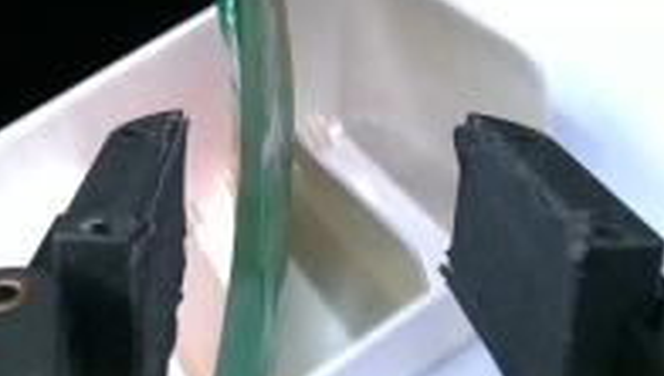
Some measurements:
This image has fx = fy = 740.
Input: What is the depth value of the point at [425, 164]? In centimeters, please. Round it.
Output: The point at [425, 164] sits about 33 centimeters away.
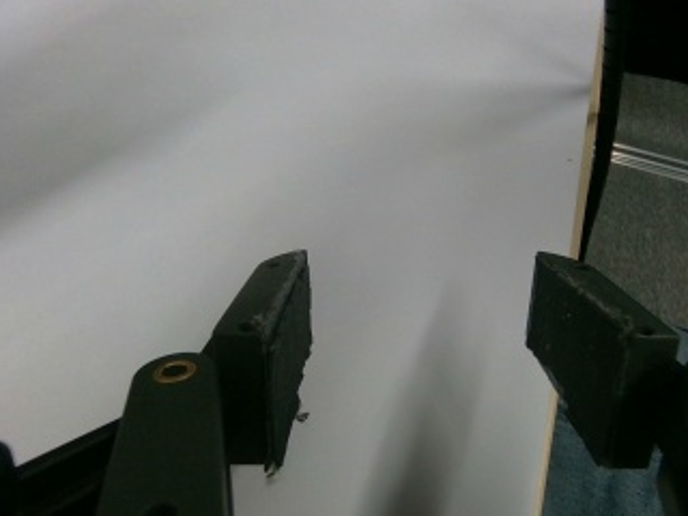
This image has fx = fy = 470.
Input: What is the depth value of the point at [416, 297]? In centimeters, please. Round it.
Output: The point at [416, 297] sits about 17 centimeters away.
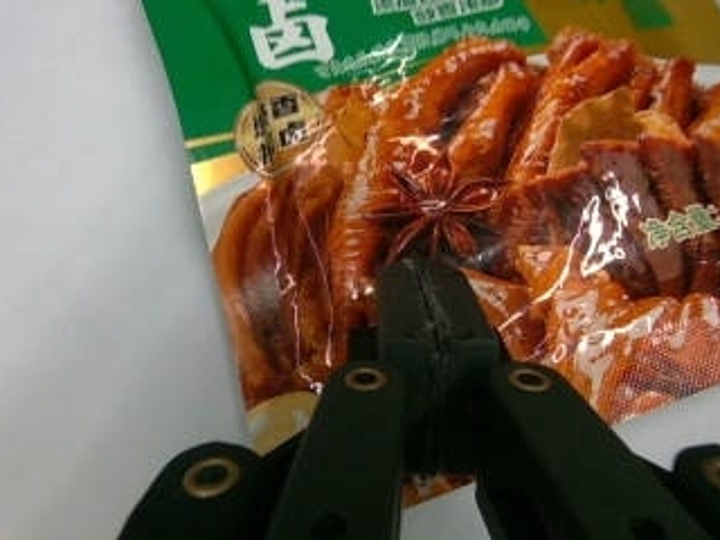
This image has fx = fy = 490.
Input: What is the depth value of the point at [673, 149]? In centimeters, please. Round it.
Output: The point at [673, 149] sits about 12 centimeters away.
